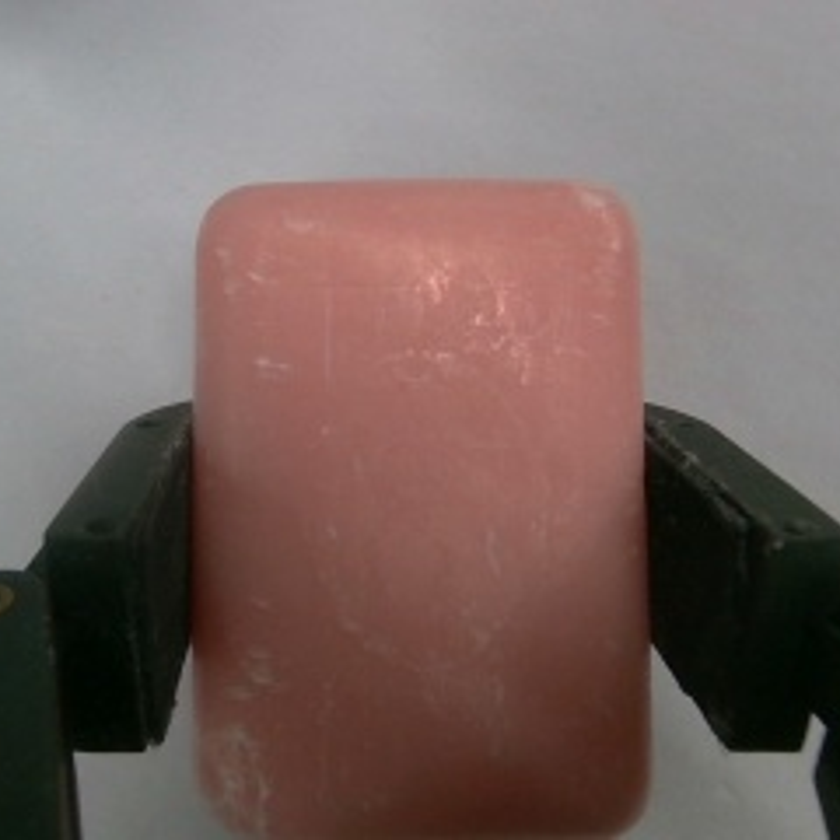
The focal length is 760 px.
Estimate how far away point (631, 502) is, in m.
0.083
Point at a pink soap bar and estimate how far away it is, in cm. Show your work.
Location: (418, 582)
Edges: (197, 509), (642, 509)
Apparent size = 642 - 197 = 445 px
Real size: about 4.9 cm
Depth = focal length * real size / apparent size = 760 * 4.9 / 445 = 8.4 cm
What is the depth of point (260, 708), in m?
0.081
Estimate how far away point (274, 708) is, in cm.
8.1
